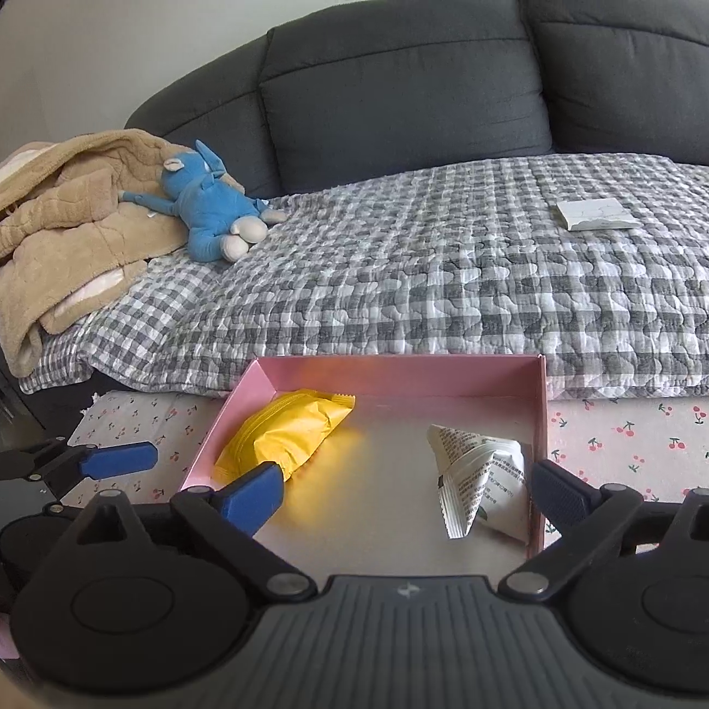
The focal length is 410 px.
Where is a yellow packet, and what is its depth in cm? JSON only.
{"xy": [284, 434], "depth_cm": 28.5}
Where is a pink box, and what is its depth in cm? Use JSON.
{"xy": [366, 493], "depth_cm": 28.5}
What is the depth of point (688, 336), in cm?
27.4
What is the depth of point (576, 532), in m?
0.070
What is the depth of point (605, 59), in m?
0.510
